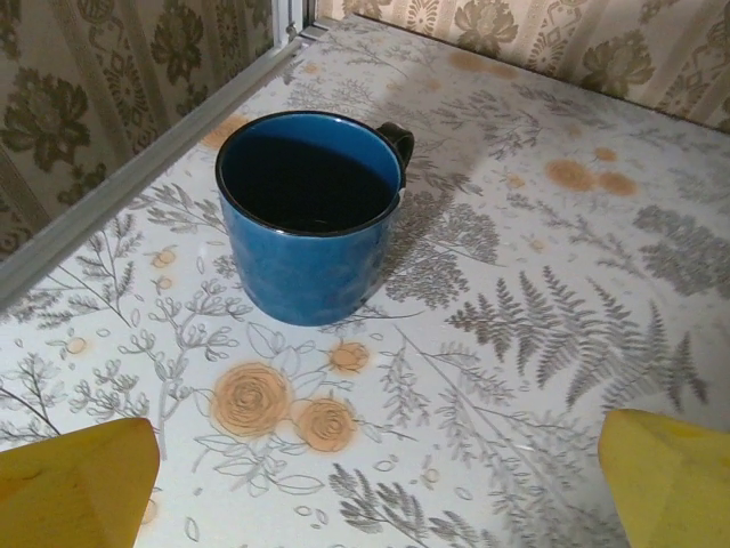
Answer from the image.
* **jaw tips to the blue cup at pixel (308, 217) forward along the gripper's pointing direction:** 8 inches
